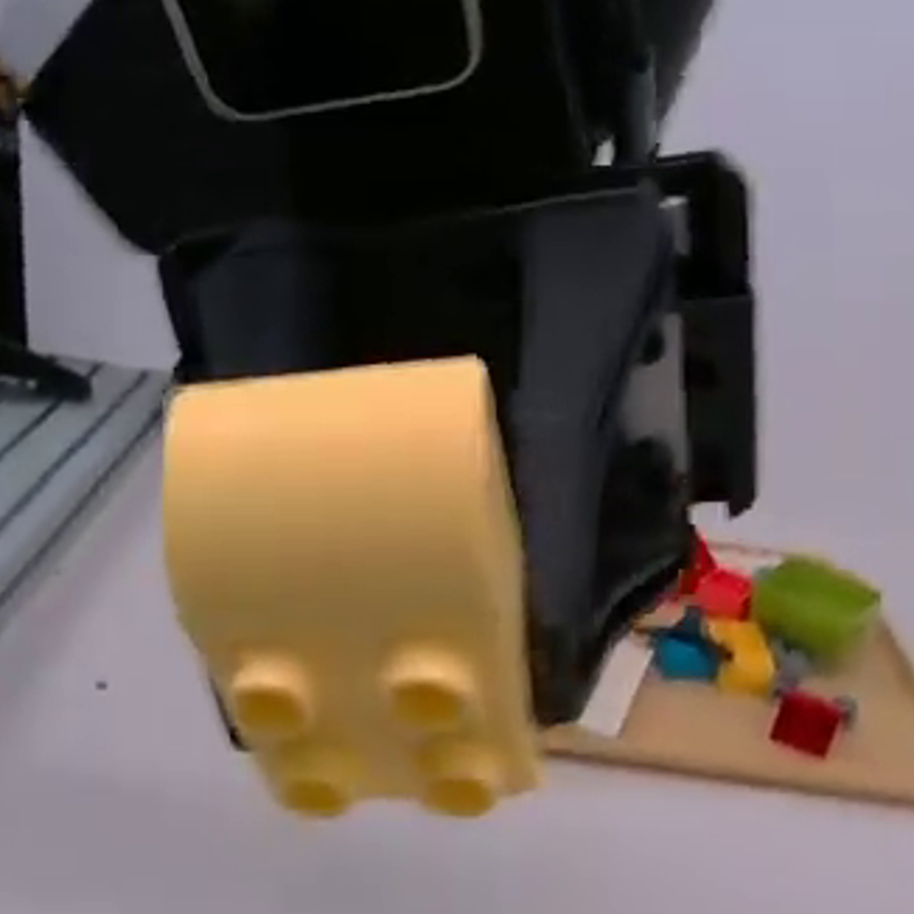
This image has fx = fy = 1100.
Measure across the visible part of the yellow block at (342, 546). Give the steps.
True span ~ 4.5 cm
Opposite edges: (326, 373), (365, 795)
Apparent span = sqrt((365 - 326)**2 + (795 - 373)**2) = 424 px
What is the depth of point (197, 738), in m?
0.55
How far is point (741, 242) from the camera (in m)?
0.18
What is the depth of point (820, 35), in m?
0.76
